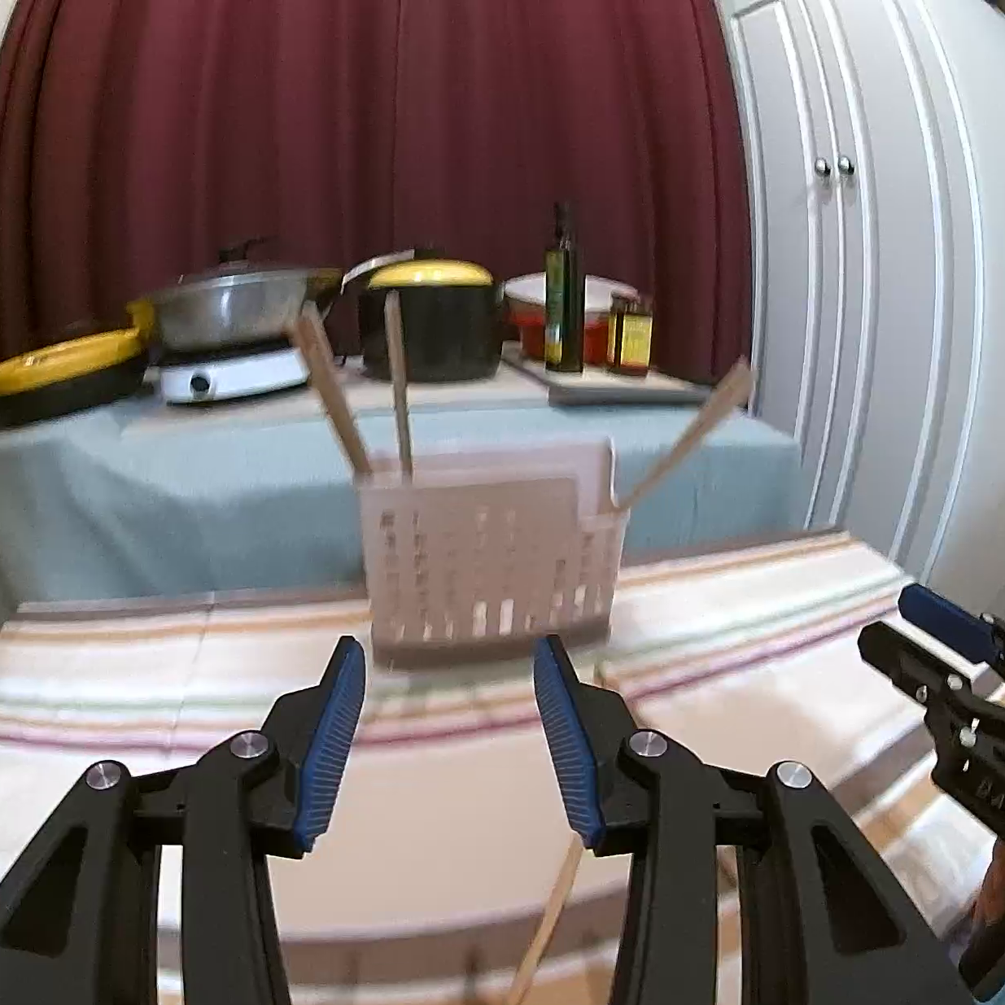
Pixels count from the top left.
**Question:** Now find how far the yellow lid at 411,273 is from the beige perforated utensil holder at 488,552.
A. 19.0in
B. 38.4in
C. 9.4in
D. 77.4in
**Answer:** A. 19.0in

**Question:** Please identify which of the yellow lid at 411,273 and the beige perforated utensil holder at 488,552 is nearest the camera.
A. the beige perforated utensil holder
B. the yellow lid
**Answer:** A. the beige perforated utensil holder

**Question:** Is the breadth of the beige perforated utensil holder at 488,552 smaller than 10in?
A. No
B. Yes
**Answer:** B. Yes

